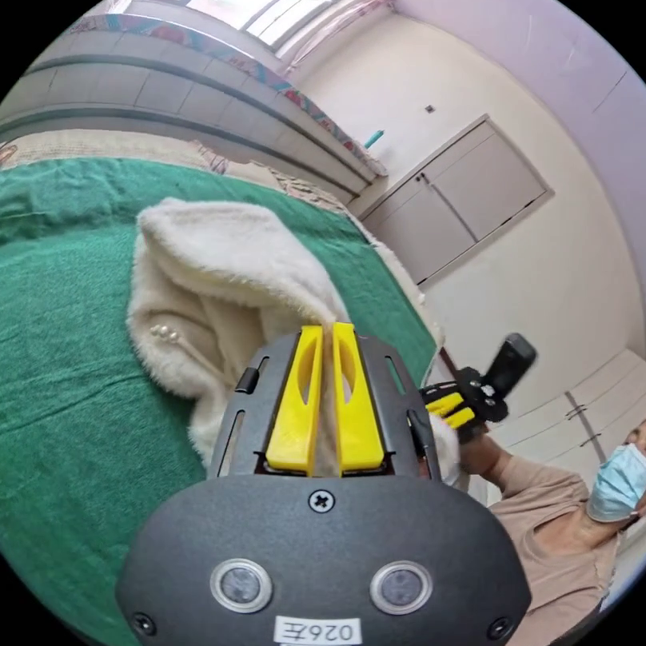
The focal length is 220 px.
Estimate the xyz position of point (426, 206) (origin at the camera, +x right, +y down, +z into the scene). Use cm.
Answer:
(103.9, -118.7, 197.5)

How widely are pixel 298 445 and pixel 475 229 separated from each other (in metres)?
2.526

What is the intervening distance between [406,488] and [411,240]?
2.467m

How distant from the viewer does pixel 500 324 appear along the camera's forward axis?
1949mm

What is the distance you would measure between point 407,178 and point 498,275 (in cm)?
135.5

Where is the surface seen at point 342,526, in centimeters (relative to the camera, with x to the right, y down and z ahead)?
(0.4, 4.7, 3.9)

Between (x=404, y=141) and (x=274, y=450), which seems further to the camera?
(x=404, y=141)

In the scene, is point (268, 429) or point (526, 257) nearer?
point (268, 429)

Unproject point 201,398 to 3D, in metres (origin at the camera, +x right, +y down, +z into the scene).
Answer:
(-0.122, 0.074, 0.200)

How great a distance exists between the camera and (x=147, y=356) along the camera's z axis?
0.176 meters

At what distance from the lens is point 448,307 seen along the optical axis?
2.182 metres

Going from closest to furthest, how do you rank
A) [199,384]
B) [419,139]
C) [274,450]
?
[274,450] < [199,384] < [419,139]

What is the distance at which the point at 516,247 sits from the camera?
1.668 metres

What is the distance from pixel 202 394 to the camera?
0.200 m

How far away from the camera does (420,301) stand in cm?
100.3

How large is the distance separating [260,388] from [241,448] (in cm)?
2.5

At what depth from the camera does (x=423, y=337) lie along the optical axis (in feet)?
2.771

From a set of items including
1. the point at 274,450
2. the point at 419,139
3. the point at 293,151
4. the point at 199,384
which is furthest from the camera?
the point at 419,139

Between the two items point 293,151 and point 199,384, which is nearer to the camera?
point 199,384

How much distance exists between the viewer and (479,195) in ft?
5.568

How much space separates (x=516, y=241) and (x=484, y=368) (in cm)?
141.0

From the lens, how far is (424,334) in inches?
34.56

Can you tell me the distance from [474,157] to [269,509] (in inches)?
108.20
